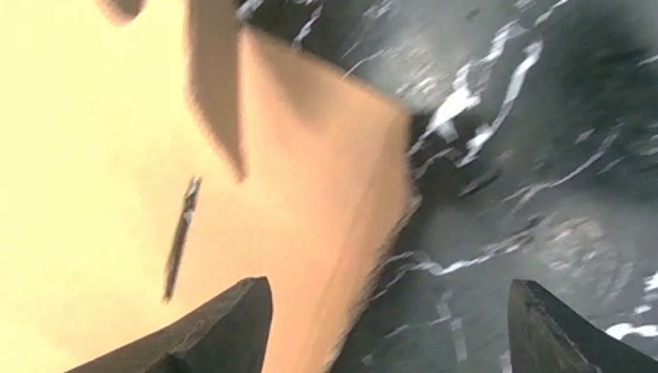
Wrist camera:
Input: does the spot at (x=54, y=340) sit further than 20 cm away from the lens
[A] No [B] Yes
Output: B
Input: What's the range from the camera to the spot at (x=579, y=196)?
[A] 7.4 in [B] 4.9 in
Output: A
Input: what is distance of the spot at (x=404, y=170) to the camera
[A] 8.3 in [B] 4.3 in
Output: A
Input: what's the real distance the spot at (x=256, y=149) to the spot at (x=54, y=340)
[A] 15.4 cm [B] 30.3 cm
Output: A
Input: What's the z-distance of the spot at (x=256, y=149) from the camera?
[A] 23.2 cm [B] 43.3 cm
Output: A
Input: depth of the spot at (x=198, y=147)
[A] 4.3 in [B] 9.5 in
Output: B
